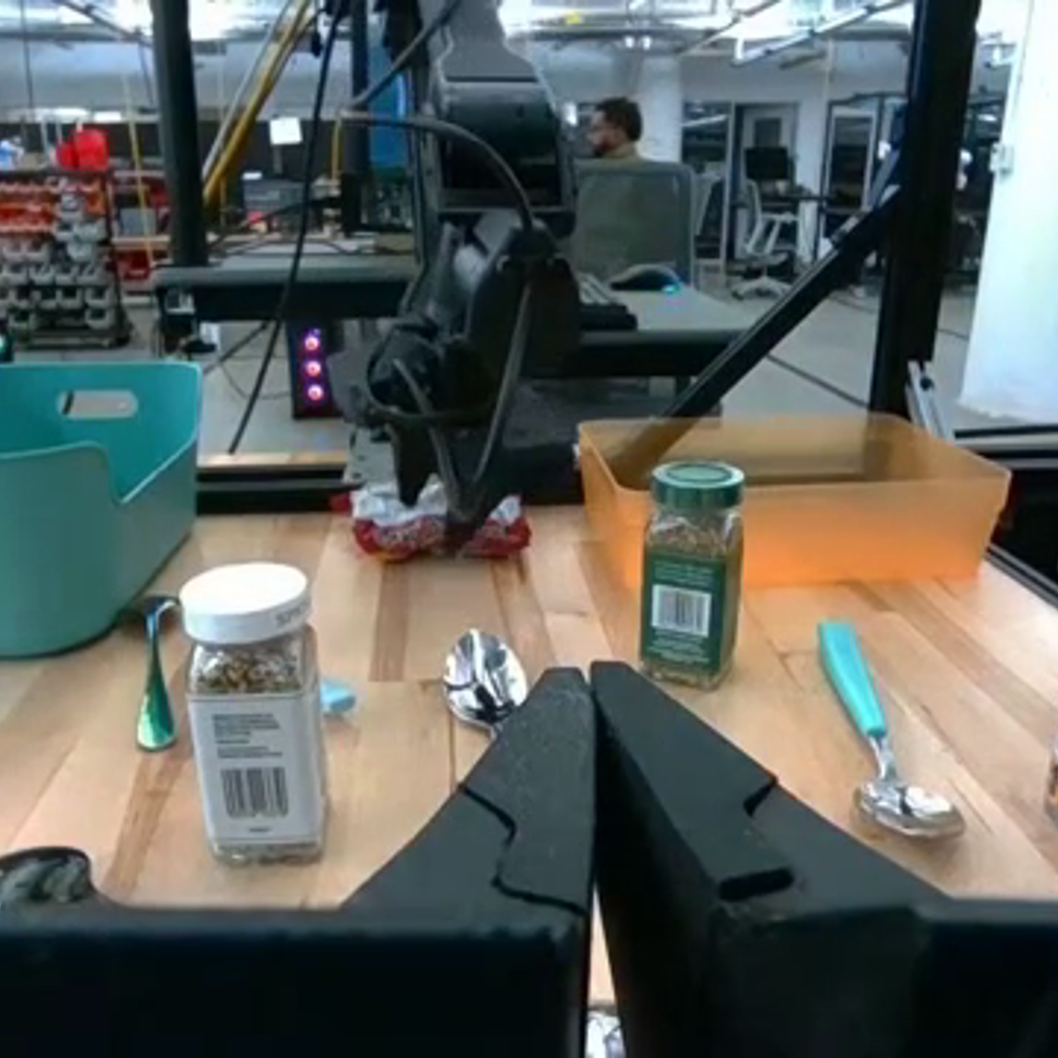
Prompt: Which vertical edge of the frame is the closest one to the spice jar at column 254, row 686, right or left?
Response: Left

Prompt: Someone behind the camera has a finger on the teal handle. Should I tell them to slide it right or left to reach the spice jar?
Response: Left

